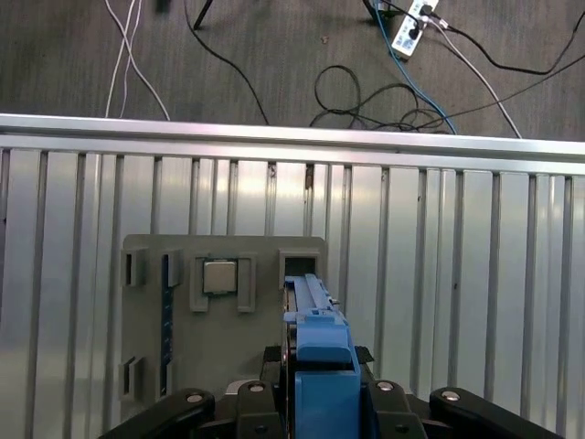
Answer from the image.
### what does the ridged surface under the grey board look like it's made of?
metal, probably aluminium

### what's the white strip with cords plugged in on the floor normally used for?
it's used to power several devices from one wall outlet.

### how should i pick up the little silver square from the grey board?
grip it gently by its opposite edges and lift it straight up.

### The grey holder seen at (x=154, y=366) is how far from the camera?
It's about 14.4 inches away.

### how about the small square silver chip seen at (x=218, y=274), is it farther than 7 inches from the camera
Return a boolean.
True

### How far back from the lens is the spot seen at (x=320, y=357)?
Somewhere near 4.8 inches.

